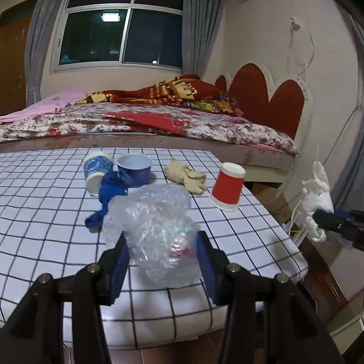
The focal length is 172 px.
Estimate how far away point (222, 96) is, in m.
1.35
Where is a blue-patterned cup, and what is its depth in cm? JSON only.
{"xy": [96, 172], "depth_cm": 30.9}
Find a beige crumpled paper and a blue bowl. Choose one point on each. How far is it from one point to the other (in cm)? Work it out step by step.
Beige crumpled paper: pixel (185, 174), depth ≈ 38.1 cm
Blue bowl: pixel (134, 169), depth ≈ 34.1 cm
Gap in the image plane ≈ 10.9 cm
Depth gap = 38.1 - 34.1 = 4.0 cm
Total distance = √(gap in the image plane² + depth gap²) = √(10.9² + 4.0²) = 11.6 cm
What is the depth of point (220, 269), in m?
0.07
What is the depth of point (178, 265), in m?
0.10
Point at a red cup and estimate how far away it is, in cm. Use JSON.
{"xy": [228, 185], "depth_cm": 31.4}
